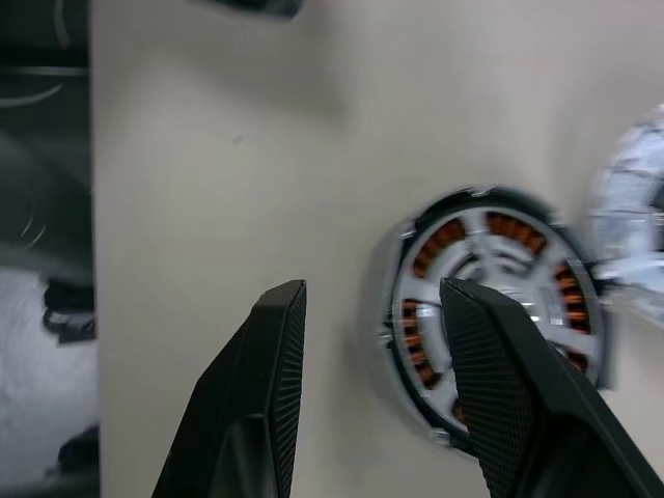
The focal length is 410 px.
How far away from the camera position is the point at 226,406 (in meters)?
0.06

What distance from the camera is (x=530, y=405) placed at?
0.06m

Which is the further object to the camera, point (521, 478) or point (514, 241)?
point (514, 241)

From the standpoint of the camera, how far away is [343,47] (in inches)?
6.98

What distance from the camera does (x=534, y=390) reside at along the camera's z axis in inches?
2.40

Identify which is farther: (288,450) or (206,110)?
(206,110)

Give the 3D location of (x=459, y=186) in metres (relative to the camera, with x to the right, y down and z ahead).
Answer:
(0.056, -0.027, 0.175)

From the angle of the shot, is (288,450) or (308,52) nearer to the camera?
(288,450)

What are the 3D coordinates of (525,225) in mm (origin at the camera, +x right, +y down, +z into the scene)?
(73, -9, 151)

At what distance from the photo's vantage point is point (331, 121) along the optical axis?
0.17 metres

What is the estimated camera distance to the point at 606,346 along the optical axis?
0.15 meters

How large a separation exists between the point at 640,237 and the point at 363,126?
0.366 feet

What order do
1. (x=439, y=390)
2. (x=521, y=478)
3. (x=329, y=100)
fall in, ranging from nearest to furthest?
(x=521, y=478) → (x=439, y=390) → (x=329, y=100)

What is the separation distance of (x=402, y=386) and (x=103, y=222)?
11.4 centimetres

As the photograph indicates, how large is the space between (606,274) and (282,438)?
0.14 m

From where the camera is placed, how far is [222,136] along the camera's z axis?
6.13 inches

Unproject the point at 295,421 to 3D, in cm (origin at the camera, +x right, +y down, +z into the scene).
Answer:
(-0.6, 3.3, 7.8)

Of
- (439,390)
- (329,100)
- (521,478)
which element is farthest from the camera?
(329,100)

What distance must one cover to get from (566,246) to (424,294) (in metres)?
0.06

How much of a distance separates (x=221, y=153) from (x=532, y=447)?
13.4 cm

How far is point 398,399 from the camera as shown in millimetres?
141

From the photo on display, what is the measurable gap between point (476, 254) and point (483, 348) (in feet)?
0.26

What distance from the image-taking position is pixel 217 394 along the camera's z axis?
0.06m
